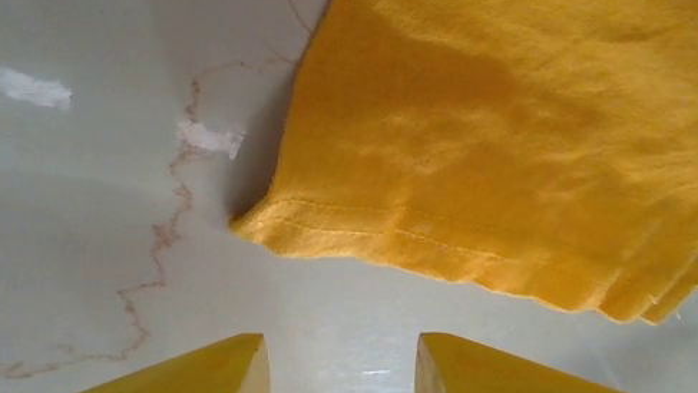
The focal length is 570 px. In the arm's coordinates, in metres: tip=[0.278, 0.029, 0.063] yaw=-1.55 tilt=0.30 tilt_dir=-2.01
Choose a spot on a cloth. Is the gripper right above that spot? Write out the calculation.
Cloth: pixel (541, 111)
Where the gripper would land: (290, 207)
Error right in the image ≈ 0.060 m
Error up in the image ≈ 0.016 m
Image right, in the arm's axes = (cos(yaw), sin(yaw)) = (cos(-1.55), sin(-1.55)) = (0.021, -1.000)
Image up, in the arm's axes = (-sin(yaw), cos(yaw)) = (1.000, 0.021)
Move = error right · image right + error up · image up = 0.060 · (0.021, -1.000) + 0.016 · (1.000, 0.021) = (0.017, -0.060) m
Target = tip + move = (0.278, 0.029) + (0.017, -0.060) = (0.295, -0.031) m
Length of the move = √(0.017² + (-0.060)²) = 0.062 m
Lined up (within 0.02 m)? 0.062 ≥ 0.02, so no
